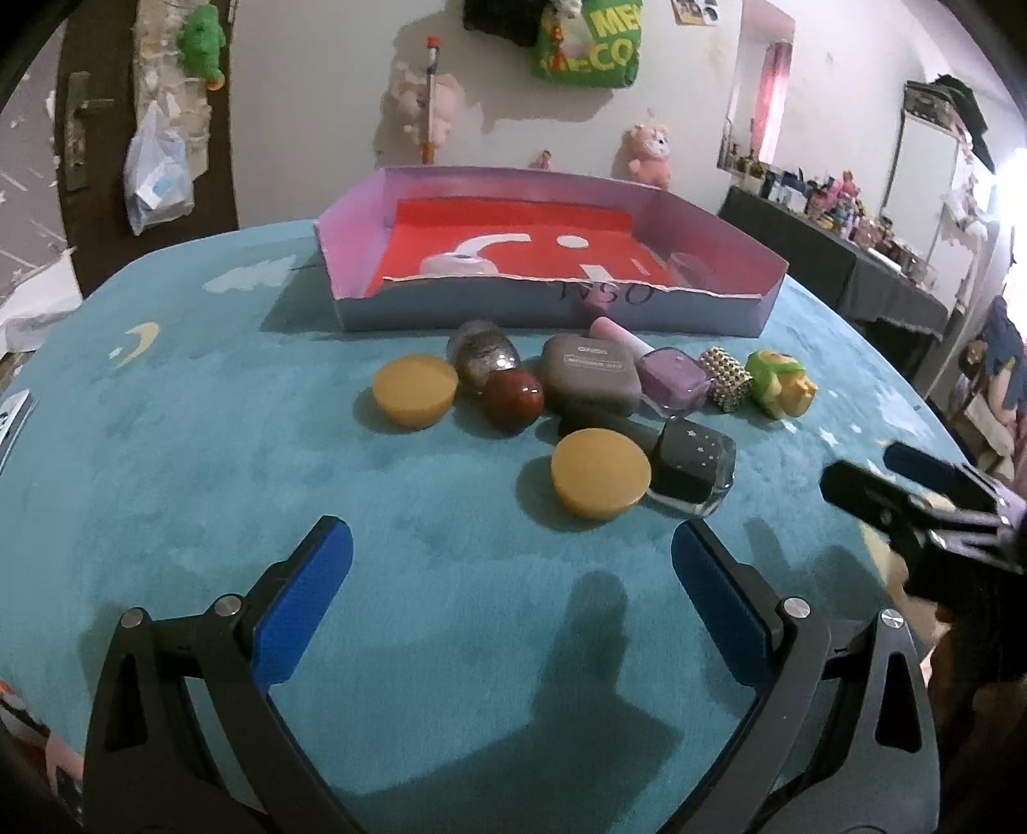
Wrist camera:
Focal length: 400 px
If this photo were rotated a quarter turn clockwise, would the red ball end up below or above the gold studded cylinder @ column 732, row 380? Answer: above
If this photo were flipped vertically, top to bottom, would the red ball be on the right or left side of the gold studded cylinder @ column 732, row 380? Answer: left
